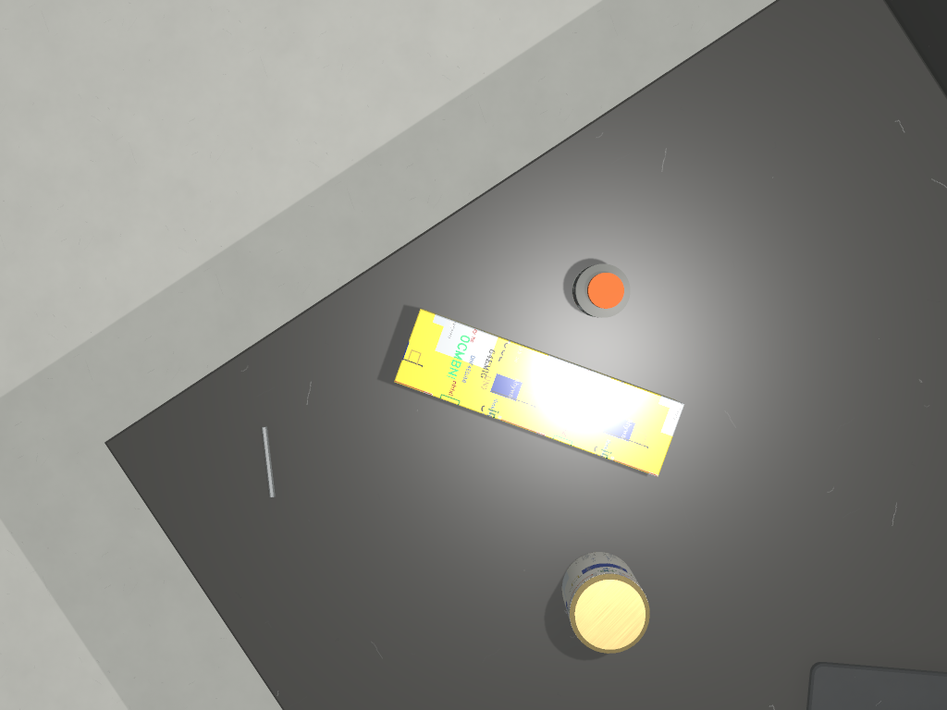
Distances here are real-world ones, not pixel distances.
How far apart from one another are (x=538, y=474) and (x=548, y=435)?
7.7 cm

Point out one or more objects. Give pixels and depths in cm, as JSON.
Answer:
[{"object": "bottle", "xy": [601, 290], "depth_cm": 132.6}, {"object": "can", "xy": [605, 603], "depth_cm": 130.8}]

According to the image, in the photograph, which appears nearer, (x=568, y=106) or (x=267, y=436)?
(x=267, y=436)

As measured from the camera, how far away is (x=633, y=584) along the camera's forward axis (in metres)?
1.309

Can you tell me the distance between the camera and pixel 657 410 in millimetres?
1359

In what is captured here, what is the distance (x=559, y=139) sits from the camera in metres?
2.124

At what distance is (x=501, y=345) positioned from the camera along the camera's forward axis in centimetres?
135.7

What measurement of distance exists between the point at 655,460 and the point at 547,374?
0.118 meters

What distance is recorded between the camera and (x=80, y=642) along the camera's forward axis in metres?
2.147

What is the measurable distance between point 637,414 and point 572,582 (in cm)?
15.3

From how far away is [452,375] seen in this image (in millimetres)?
1358

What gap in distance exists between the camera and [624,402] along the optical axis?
4.458 ft

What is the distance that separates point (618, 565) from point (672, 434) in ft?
0.400

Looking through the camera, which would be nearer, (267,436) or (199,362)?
(267,436)

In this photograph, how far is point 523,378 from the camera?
1358mm

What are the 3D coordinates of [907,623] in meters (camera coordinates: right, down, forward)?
(0.389, 0.241, 1.431)

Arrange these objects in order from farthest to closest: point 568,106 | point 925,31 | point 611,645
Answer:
point 568,106
point 925,31
point 611,645

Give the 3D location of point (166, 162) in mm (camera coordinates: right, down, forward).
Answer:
(-408, -257, 2124)
